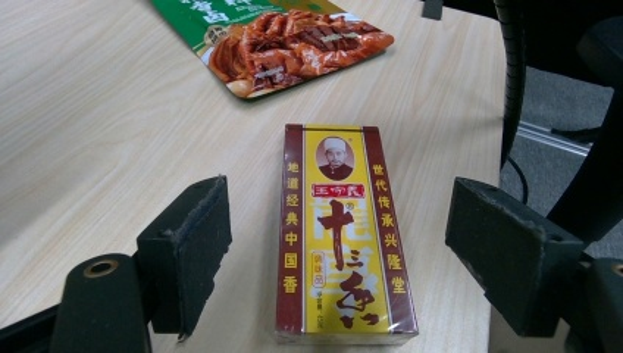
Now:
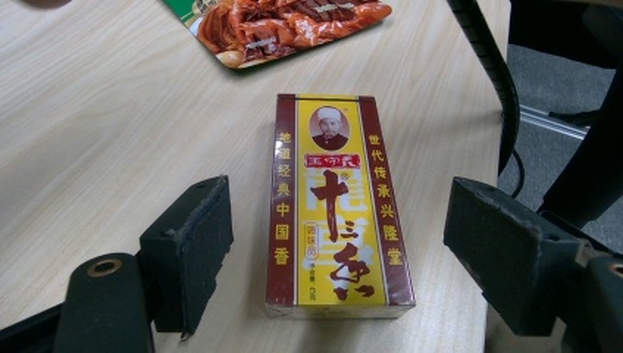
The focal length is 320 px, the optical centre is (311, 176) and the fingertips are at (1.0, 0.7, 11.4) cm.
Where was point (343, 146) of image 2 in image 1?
[348, 176]
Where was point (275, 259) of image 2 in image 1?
[284, 287]
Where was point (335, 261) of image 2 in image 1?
[341, 289]
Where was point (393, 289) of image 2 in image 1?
[396, 317]
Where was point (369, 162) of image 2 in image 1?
[373, 192]
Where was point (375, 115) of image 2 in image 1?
[378, 145]
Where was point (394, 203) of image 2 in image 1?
[397, 232]
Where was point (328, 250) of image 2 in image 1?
[334, 278]
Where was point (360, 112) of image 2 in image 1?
[364, 142]
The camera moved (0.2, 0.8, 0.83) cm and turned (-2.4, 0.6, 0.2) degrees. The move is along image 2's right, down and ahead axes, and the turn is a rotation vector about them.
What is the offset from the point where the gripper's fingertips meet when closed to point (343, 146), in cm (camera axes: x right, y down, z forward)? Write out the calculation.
Same point in image 1: (348, 176)
Lens distortion: small
Corrected for the turn = (348, 176) rotated by (2.4, -0.6, -0.2) degrees = (345, 162)
Disparity in y = 162 - 146 = 16 px
Pixels from centre = 162 - 176 = -14 px
Depth = (focal length * move down - pixels from centre * move ahead) / disparity = (320 * 0.8 - (-14) * 0.83) / 16 = (256 - (-11.62)) / 16 = 267.62 / 16 = 16.7 cm
Right of the camera = (x - centre x) * depth / focal length = (343 - 311) * 16.7 / 320 = 1.7 cm
Down from the camera = (y - centre y) * depth / focal length = (146 - 176) * 16.7 / 320 = -1.6 cm
Offset = (right, down, depth) - fingertips = (1.7, -1.6, 16.7) - (1.0, 0.7, 11.4) = (0.7, -2.3, 5.3) cm
Between the fingers? no
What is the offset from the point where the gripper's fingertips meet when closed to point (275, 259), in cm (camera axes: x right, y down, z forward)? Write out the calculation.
Same point in image 1: (284, 287)
Lens distortion: small
Corrected for the turn = (284, 287) rotated by (2.4, -0.6, -0.2) degrees = (281, 272)
Disparity in y = 272 - 259 = 13 px
Pixels from centre = 272 - 176 = 96 px
Depth = (focal length * move down - pixels from centre * move ahead) / disparity = (320 * 0.8 - 96 * 0.83) / 13 = (256 - 79.68) / 13 = 176.32 / 13 = 13.6 cm
Right of the camera = (x - centre x) * depth / focal length = (275 - 311) * 13.6 / 320 = -1.5 cm
Down from the camera = (y - centre y) * depth / focal length = (259 - 176) * 13.6 / 320 = 3.5 cm
Offset = (right, down, depth) - fingertips = (-1.5, 3.5, 13.6) - (1.0, 0.7, 11.4) = (-2.5, 2.8, 2.2) cm
Between the fingers? no
